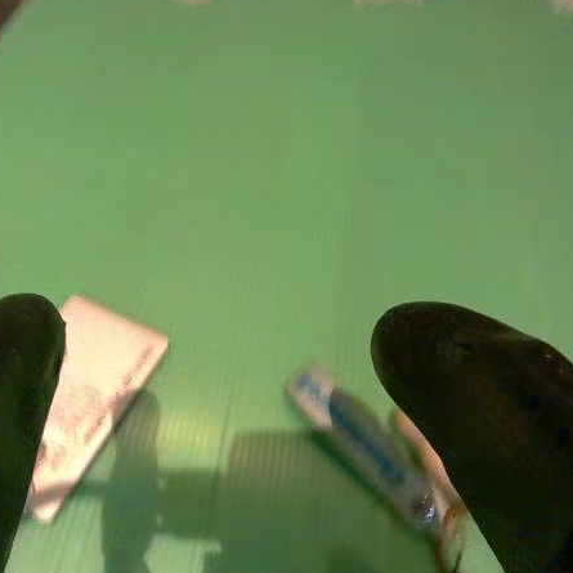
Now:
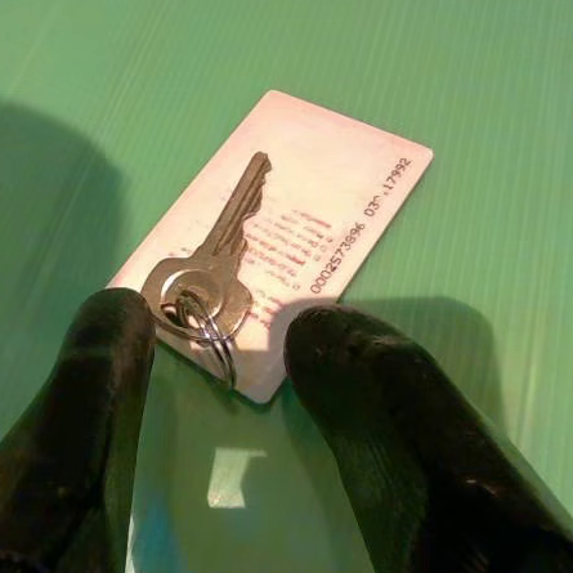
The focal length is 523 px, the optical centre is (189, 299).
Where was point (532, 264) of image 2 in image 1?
[218, 414]
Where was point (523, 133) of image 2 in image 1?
[222, 328]
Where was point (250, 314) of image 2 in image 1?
[44, 457]
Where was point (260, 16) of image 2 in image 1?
[73, 241]
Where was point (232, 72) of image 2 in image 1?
[50, 282]
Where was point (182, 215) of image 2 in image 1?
hidden
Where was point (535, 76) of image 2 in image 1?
[232, 290]
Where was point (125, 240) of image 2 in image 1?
out of view
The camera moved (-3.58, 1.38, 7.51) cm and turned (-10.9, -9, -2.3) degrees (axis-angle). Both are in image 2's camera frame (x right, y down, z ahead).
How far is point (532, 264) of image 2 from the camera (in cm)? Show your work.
In image 1: (218, 414)
Lens distortion: small
Corrected for the turn = (218, 414) rotated by (10.9, 9, 2.3) degrees = (298, 317)
Parallax in x = 298 - 532 = -234 px
Pixels from centre = 298 - 189 = 109 px
Depth = (focal length * move right - pixels from centre * move ahead) / parallax = (523 * (-3.58) - 109 * 7.51) / (-234) = (-1872.34 - 818.59) / (-234) = -2690.93 / (-234) = 11.5 cm
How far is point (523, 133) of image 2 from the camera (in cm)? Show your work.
In image 1: (222, 328)
Lens distortion: small
Corrected for the turn = (222, 328) rotated by (10.9, 9, 2.3) degrees = (308, 230)
Parallax in x = 308 - 523 = -215 px
Pixels from centre = 308 - 189 = 119 px
Depth = (focal length * move right - pixels from centre * move ahead) / parallax = (523 * (-3.58) - 119 * 7.51) / (-215) = (-1872.34 - 893.69) / (-215) = -2766.03 / (-215) = 12.9 cm
